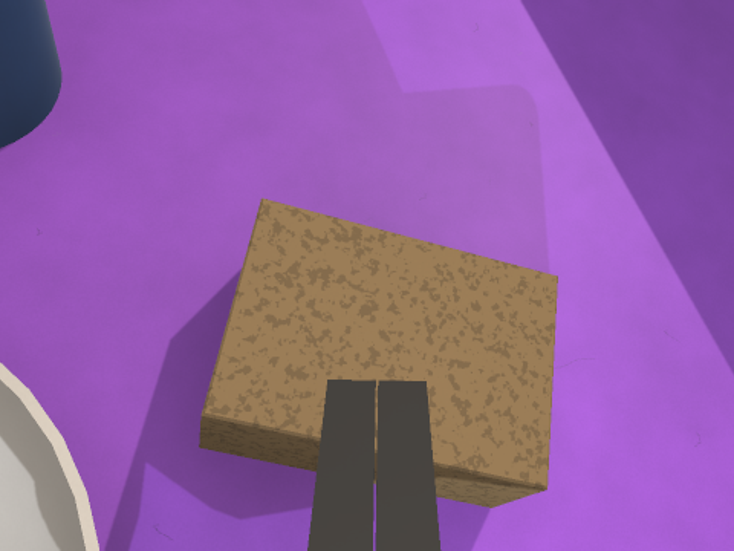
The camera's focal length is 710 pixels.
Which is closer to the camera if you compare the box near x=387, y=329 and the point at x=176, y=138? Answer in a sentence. Measured from the camera, the closer of the box near x=387, y=329 and the point at x=176, y=138 is the box near x=387, y=329.
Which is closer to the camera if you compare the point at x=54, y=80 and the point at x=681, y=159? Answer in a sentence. Measured from the camera, the closer of the point at x=54, y=80 and the point at x=681, y=159 is the point at x=54, y=80.
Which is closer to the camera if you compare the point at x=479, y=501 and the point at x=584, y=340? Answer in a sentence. Measured from the camera, the closer of the point at x=479, y=501 and the point at x=584, y=340 is the point at x=479, y=501.
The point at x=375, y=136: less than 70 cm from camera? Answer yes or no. Yes.
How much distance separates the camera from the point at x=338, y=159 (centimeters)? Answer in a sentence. The depth at the point at x=338, y=159 is 29.6 cm.
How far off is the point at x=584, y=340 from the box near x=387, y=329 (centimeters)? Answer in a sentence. The distance separating the box near x=387, y=329 and the point at x=584, y=340 is roughly 10.6 cm.
